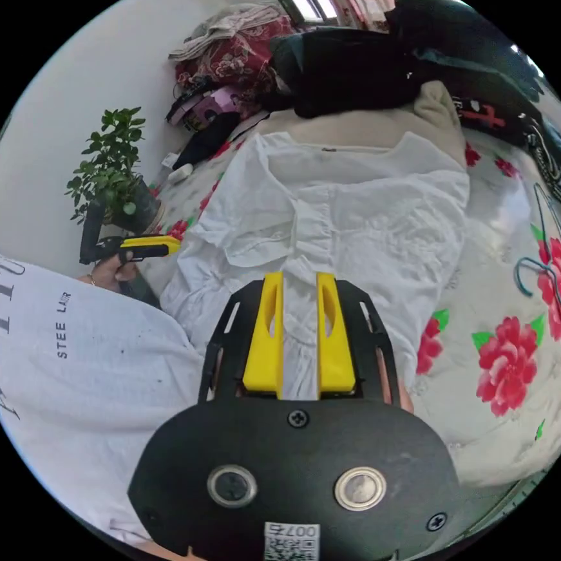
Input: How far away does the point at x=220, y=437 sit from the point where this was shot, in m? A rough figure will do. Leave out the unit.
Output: 0.04
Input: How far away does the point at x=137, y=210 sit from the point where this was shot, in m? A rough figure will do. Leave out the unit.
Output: 0.47
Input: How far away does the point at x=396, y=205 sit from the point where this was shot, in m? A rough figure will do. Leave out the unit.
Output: 0.21
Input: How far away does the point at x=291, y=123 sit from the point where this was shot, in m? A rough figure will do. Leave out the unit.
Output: 0.35
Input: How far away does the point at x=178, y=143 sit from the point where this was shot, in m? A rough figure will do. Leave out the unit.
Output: 0.75
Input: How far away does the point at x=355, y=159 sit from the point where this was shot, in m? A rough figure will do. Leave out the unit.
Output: 0.24
